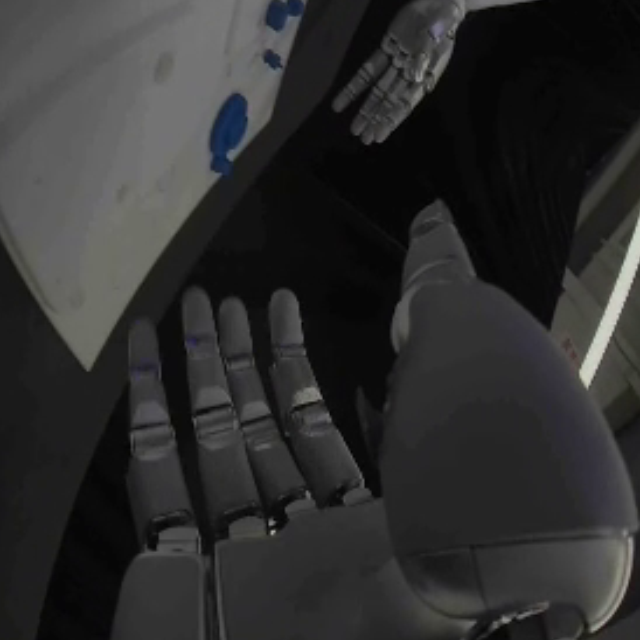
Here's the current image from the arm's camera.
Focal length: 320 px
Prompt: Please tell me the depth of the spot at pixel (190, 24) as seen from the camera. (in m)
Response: About 0.168 metres.

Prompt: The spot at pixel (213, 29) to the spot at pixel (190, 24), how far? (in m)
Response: approx 0.040 metres

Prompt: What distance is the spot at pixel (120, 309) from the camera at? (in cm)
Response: 29.5 centimetres, roughly.

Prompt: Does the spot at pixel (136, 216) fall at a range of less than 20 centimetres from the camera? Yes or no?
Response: no

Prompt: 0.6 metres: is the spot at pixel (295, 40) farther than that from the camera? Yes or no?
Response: no

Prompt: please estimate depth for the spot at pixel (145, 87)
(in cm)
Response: It's roughly 16.3 centimetres from the lens.

